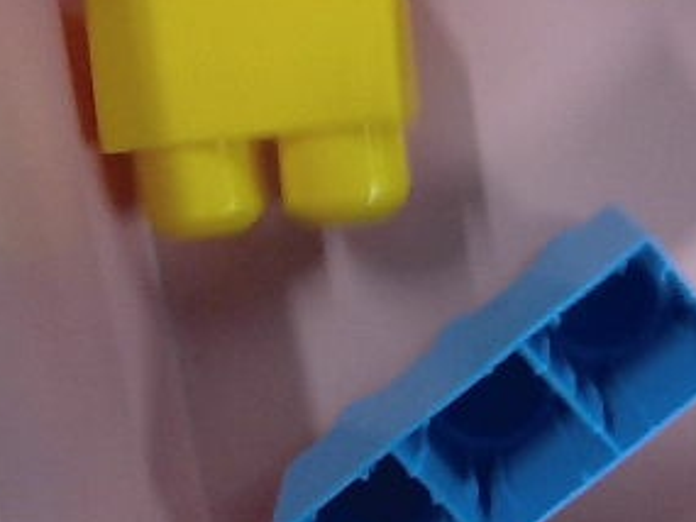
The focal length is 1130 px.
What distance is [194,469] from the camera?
0.980ft

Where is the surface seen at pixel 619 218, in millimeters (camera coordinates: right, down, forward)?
(65, -10, 268)

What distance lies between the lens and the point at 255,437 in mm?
302

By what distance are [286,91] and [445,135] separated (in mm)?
51

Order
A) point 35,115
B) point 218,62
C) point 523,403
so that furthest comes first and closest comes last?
point 523,403
point 218,62
point 35,115

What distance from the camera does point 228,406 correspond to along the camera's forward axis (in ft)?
0.983

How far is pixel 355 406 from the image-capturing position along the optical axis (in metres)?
0.297

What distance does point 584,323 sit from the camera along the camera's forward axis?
0.260 m

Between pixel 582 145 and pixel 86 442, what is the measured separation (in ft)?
0.454

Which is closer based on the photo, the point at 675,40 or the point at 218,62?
the point at 218,62

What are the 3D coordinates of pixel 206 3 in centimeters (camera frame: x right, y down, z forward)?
(-3.1, -5.6, 24.4)

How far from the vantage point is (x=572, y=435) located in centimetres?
24.6

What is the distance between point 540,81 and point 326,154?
0.203 feet

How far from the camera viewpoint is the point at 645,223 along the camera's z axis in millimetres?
284

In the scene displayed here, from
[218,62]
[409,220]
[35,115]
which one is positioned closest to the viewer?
[35,115]

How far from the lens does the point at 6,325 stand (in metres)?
0.198

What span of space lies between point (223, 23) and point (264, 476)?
4.86 inches

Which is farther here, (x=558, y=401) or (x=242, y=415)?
(x=242, y=415)

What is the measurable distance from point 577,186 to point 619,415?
69mm

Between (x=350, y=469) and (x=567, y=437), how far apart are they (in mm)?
49

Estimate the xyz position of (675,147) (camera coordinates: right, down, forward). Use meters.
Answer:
(0.082, -0.029, 0.280)

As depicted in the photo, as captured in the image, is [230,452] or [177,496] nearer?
[177,496]

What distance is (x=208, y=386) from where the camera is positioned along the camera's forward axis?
0.299m
